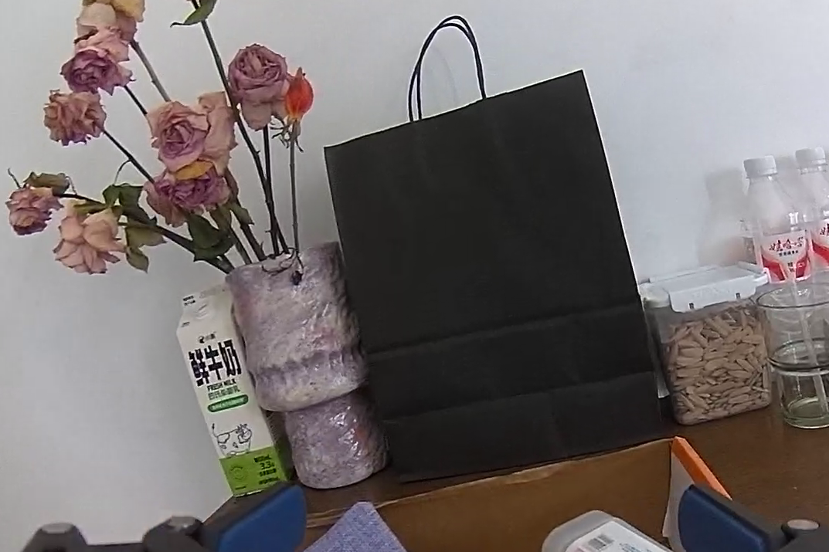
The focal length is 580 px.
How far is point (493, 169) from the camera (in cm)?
48.3
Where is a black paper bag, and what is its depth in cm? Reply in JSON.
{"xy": [490, 279], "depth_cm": 50.1}
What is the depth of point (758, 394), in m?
0.49
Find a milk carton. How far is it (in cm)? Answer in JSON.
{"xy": [250, 457], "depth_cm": 59.6}
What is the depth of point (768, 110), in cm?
52.1
